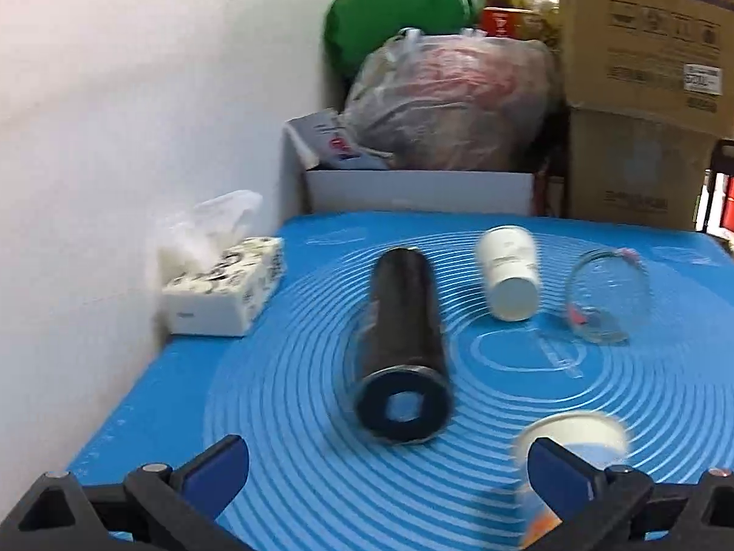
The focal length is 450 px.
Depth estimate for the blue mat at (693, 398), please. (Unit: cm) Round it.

The camera is 31 centimetres from the blue mat at (693, 398).

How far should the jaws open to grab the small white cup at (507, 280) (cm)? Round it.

Roughly 5 centimetres.

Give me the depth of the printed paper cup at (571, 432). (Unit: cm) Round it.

It's about 22 centimetres away.

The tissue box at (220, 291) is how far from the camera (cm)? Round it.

Depth: 40 centimetres.

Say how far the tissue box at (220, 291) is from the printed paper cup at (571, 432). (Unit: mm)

Around 326 millimetres.

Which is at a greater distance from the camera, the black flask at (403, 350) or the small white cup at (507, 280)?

Farther: the small white cup

